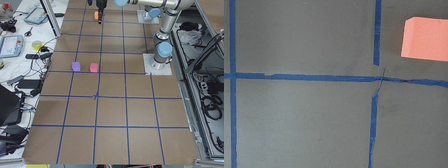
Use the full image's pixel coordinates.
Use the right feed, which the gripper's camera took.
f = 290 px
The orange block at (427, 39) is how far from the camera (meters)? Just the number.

0.42

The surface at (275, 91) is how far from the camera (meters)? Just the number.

0.50

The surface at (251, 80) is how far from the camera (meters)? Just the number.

0.50

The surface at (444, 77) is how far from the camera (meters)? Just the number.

0.49

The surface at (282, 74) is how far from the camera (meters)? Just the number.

0.50

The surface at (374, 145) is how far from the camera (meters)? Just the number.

0.50

